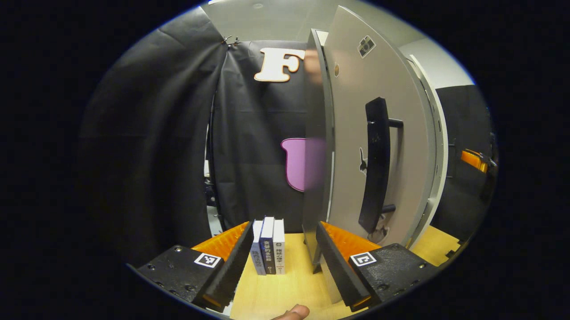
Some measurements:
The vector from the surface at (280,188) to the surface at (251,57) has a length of eighty-five centimetres.
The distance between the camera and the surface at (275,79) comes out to sixty centimetres.
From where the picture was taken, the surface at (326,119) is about thirty-one centimetres away.
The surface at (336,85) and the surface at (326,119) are ten centimetres apart.
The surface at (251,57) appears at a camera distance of fifty-eight centimetres.
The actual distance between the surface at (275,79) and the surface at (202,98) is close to thirty-six centimetres.
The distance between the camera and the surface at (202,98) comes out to fifty centimetres.
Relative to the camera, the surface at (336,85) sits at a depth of twenty-eight centimetres.
